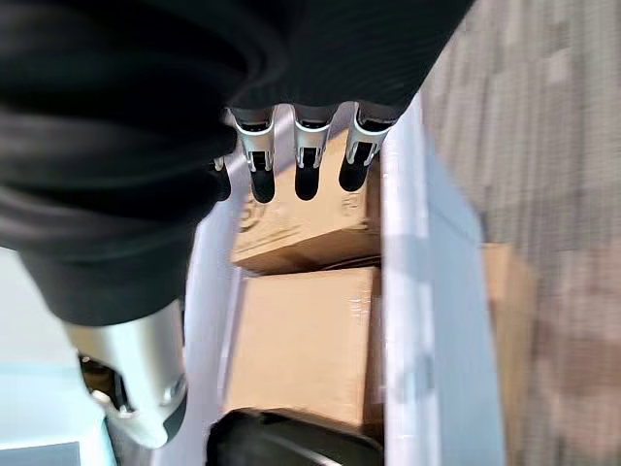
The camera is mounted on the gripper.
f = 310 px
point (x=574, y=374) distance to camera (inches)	18.3
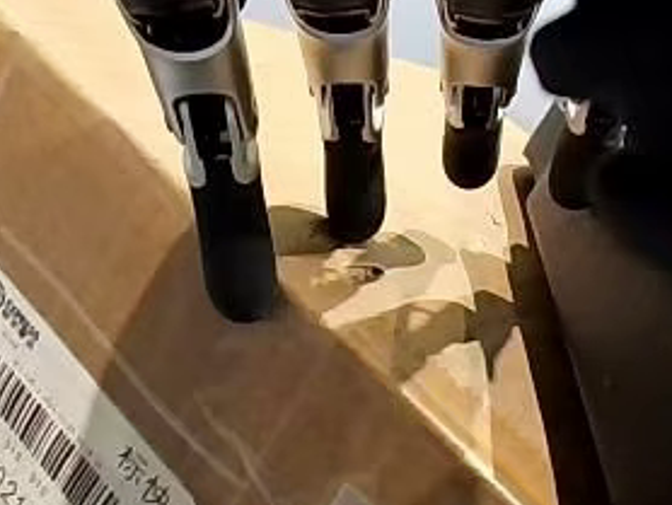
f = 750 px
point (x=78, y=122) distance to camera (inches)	6.9
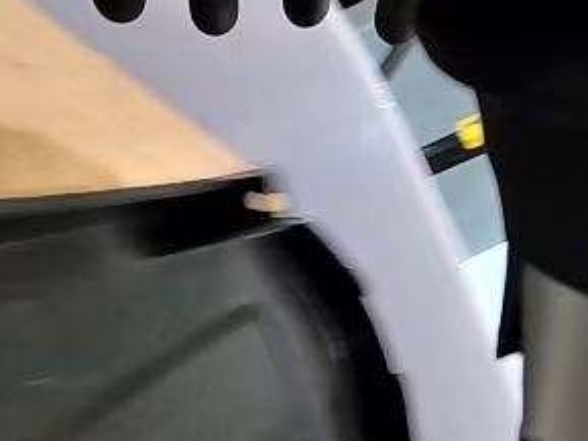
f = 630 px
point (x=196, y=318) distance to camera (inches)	7.4
